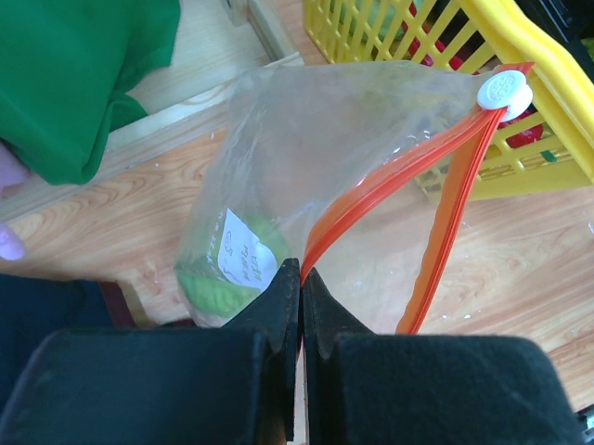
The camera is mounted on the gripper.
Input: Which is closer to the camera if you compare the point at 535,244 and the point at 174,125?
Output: The point at 174,125 is closest.
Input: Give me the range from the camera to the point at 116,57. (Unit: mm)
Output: Maybe 326 millimeters.
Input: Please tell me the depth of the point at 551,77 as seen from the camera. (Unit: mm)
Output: I'd say 166 millimeters.
